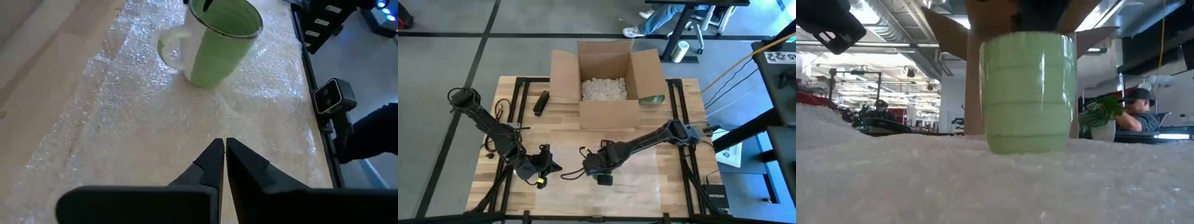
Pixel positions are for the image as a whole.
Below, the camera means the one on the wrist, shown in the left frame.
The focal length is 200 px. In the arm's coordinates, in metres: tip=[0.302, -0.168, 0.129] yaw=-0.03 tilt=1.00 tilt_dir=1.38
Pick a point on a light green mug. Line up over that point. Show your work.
Light green mug: pixel (218, 40)
Going straight down, the gripper lands at: (182, 202)
Error right in the image ≈ 0.011 m
Error up in the image ≈ 0.129 m
Image right, in the arm's axes = (cos(yaw), sin(yaw)) = (cos(-0.03), sin(-0.03)) = (1.000, -0.030)
Image up, in the arm's axes = (-sin(yaw), cos(yaw)) = (0.030, 1.000)
Move = error right · image right + error up · image up = 0.011 · (1.000, -0.030) + 0.129 · (0.030, 1.000) = (0.015, 0.129) m
New position = tip + move = (0.302, -0.168) + (0.015, 0.129) = (0.317, -0.039) m
Length of the move = √(0.015² + 0.129²) = 0.130 m
Lined up to begin with (within 0.02 m)? 0.130 ≥ 0.02, so no
